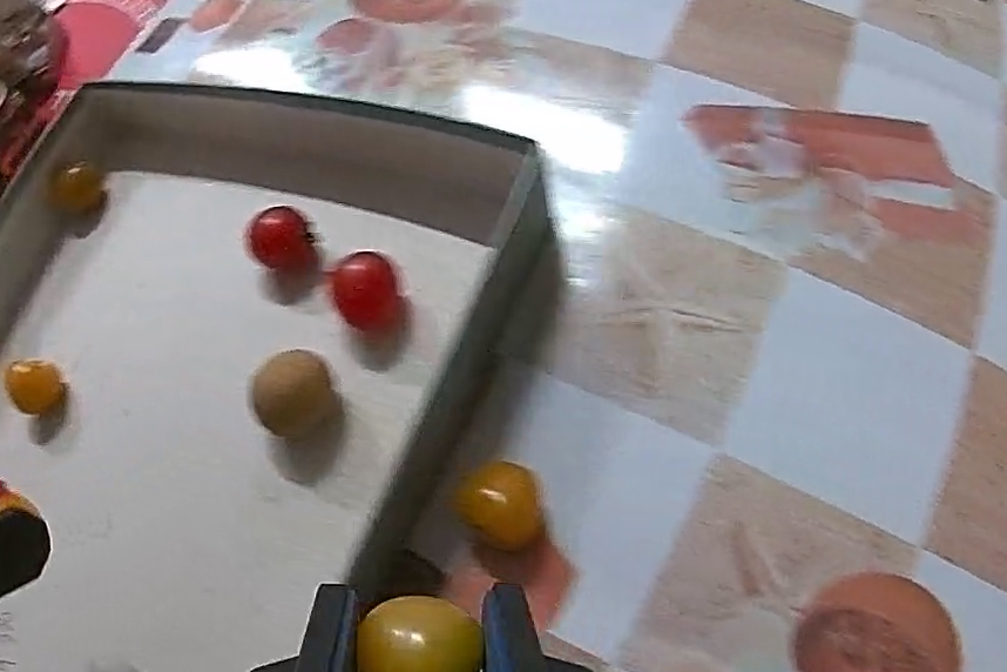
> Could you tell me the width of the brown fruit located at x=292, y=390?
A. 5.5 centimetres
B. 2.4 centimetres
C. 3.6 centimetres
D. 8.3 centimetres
B
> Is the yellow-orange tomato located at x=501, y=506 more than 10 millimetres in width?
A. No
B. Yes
B
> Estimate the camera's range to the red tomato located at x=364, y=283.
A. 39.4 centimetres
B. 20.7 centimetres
B
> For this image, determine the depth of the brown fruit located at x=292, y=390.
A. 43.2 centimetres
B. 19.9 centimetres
B
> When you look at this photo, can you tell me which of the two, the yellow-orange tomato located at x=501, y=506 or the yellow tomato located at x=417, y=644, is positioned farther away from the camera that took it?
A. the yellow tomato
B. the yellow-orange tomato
B
